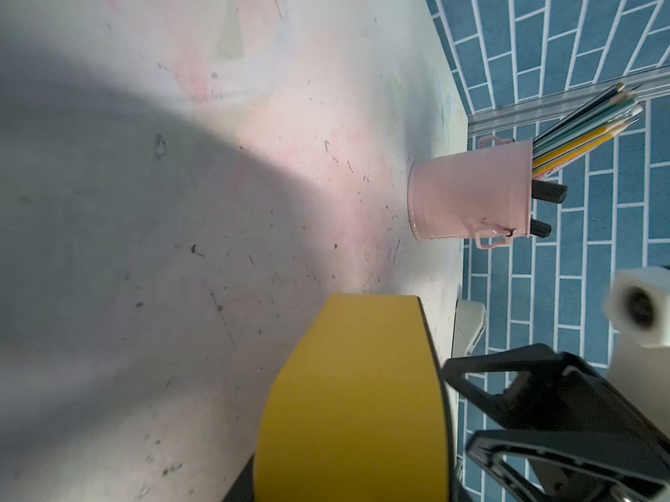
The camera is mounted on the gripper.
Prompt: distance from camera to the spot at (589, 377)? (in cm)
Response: About 16.9 centimeters.

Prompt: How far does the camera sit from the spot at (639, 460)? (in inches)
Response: Looks like 4.9 inches.

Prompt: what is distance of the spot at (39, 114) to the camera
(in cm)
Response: 8.0 centimeters.

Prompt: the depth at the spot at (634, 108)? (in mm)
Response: Around 224 millimeters.

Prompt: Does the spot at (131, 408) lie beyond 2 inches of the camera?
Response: yes

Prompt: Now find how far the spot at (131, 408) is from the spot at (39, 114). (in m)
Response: Straight line: 0.086 meters.

